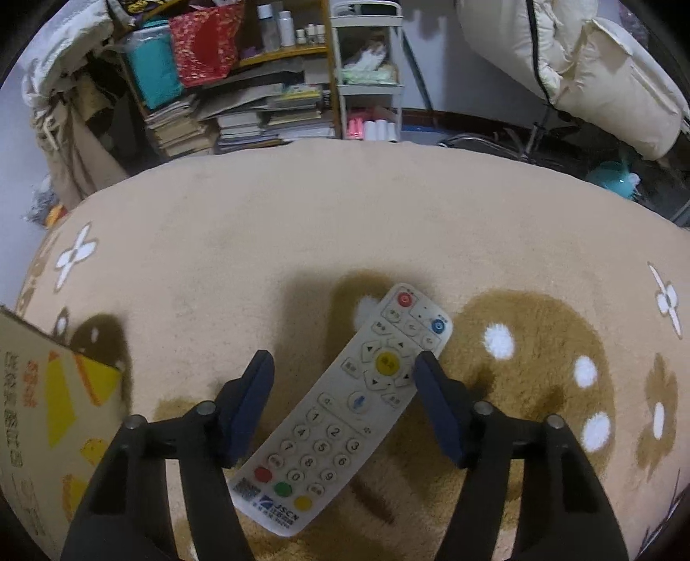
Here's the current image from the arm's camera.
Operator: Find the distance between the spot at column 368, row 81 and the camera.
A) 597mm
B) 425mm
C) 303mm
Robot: A) 597mm
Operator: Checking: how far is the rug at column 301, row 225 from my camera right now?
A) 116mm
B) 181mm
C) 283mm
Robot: B) 181mm
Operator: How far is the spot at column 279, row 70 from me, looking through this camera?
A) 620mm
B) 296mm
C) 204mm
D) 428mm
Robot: A) 620mm
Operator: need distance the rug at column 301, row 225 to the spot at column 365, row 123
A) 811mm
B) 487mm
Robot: A) 811mm
